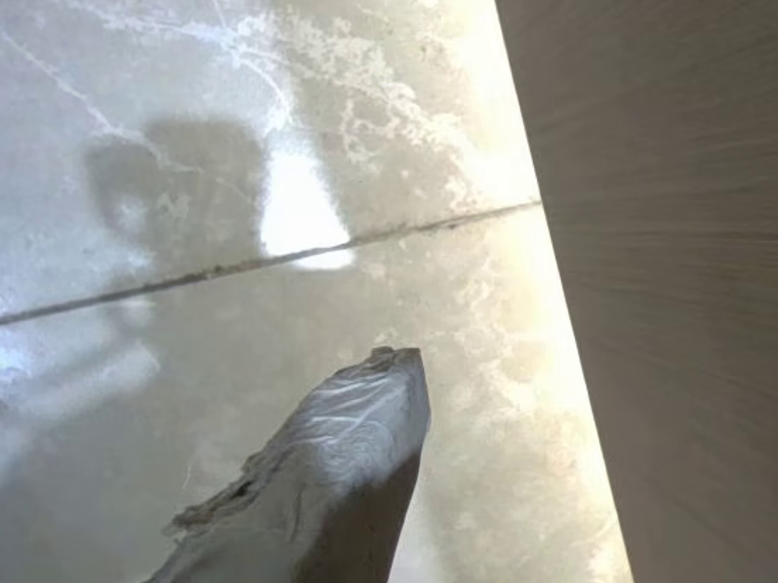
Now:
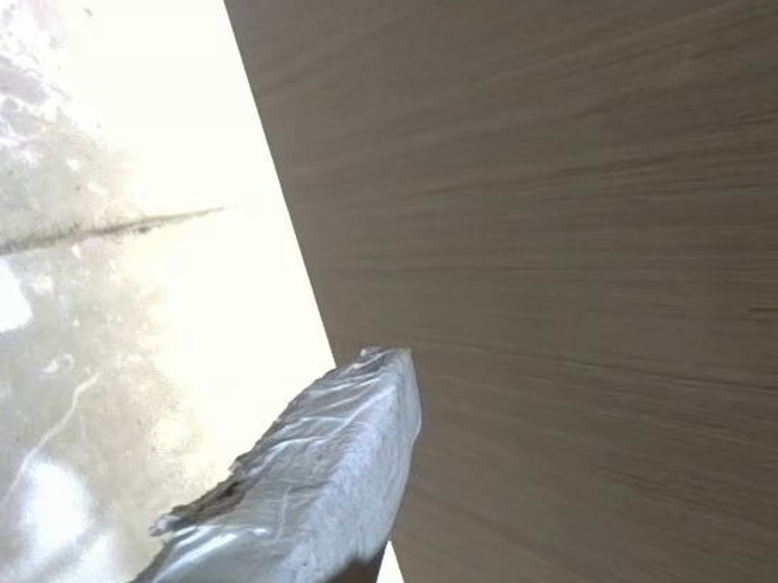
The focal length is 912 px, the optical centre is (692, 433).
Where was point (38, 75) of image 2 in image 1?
[384, 102]
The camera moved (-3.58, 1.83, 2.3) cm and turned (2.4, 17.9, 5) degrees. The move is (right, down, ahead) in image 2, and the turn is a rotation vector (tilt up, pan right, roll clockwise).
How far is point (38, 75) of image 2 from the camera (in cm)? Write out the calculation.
In image 1: (384, 102)
Lens distortion: too large to triangulate
Estimated depth ≈ 38.4 cm
